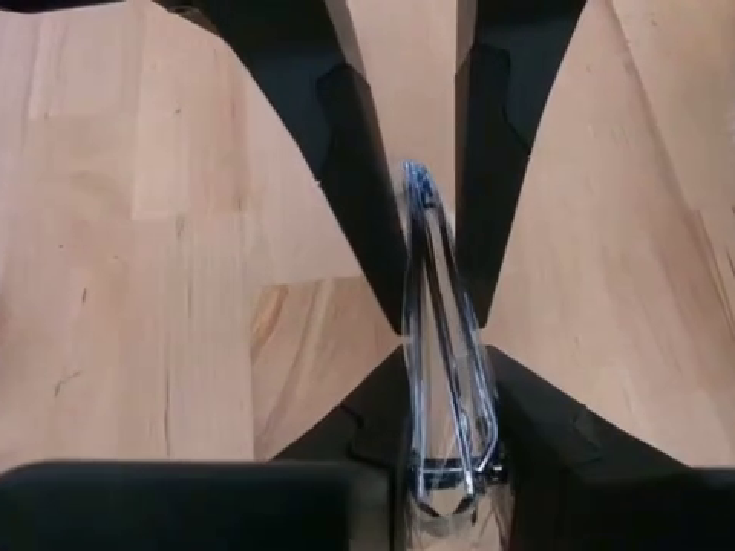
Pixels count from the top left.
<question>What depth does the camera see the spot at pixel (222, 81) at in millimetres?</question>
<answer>about 228 millimetres</answer>
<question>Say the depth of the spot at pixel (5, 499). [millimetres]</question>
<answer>about 36 millimetres</answer>
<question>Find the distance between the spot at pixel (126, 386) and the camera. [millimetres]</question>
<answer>about 181 millimetres</answer>
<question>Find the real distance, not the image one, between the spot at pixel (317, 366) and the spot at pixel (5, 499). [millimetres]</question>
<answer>about 146 millimetres</answer>
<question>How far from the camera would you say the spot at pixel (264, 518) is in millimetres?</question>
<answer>about 35 millimetres</answer>
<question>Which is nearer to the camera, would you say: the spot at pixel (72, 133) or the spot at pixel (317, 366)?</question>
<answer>the spot at pixel (317, 366)</answer>
